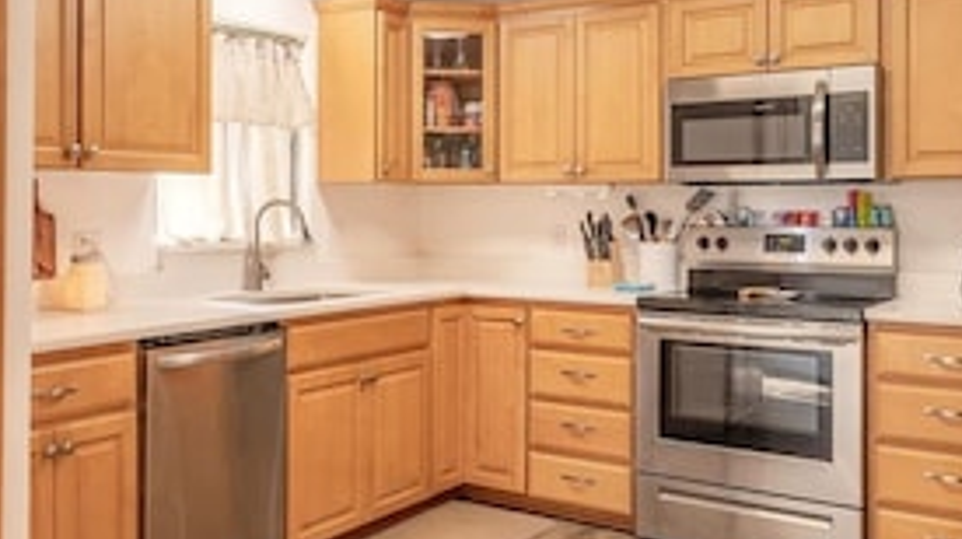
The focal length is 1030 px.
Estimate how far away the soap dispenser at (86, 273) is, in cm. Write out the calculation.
Opposite edges: (82, 233), (82, 312)
Actual span ≈ 26.8 cm
Span in the image = 312 - 233 = 79 px
Distance = focal length · actual span / span in the image = 1030 · 26.8 / 79 = 349.4 cm
